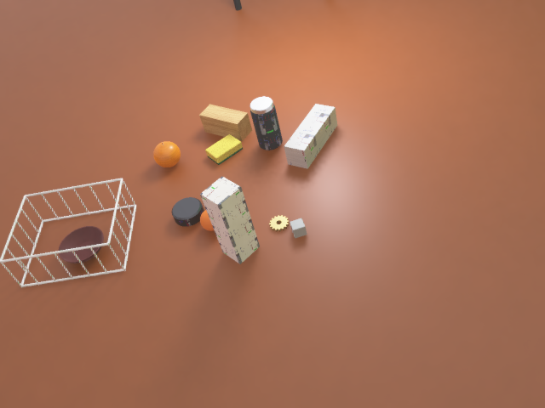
[request] What's the straight distance from the point at <65, 254> over to the box at <311, 136>? Give it in feet. Just the number.
[reply] 2.5
[request] Can you measure the can at <187, 212> to the gear at <280, 226>? Give it in feet. Just the number.
[reply] 0.9
[request] Distance of the block at <226, 121> relative to the point at <78, 229>? Give it in feet. Just the number.
[reply] 1.8
